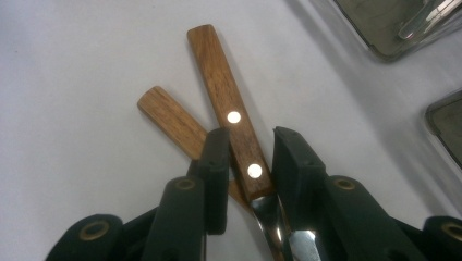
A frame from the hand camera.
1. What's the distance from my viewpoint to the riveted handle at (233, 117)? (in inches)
approx. 4.4 in
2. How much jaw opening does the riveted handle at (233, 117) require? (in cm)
approx. 1.4 cm
